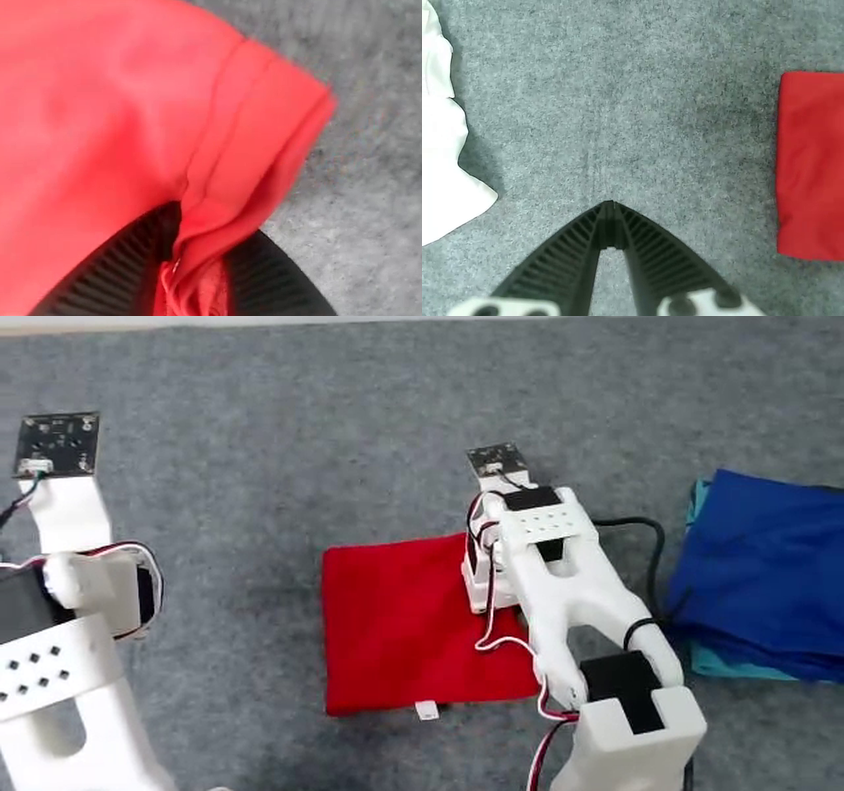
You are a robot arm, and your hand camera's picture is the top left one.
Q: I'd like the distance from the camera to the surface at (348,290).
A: ~5.5 inches.
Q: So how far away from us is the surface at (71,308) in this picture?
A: ~3.3 inches.
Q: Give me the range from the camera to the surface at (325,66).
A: ~4.1 inches.
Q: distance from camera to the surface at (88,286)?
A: ~3.6 inches.
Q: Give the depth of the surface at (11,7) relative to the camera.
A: ~3.9 inches.
